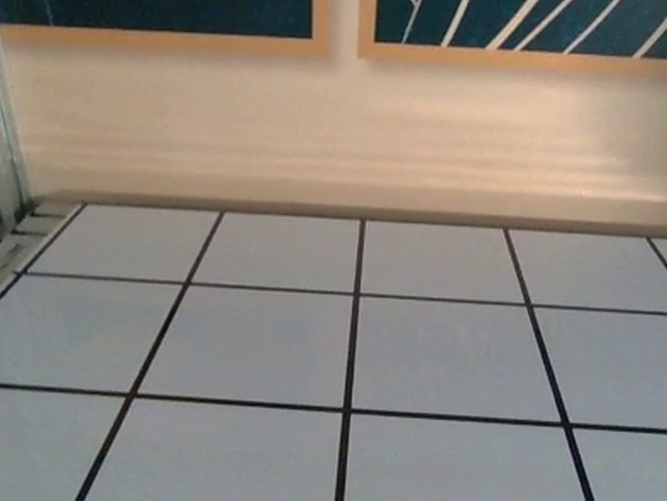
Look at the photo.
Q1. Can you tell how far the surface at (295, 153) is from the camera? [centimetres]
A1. 49.5

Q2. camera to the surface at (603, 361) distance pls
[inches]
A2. 13.3

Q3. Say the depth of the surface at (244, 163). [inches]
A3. 19.7

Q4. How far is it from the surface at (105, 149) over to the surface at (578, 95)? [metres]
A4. 0.340

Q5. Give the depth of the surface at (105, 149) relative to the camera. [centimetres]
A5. 50.5

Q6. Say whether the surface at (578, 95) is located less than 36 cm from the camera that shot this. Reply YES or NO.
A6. NO.

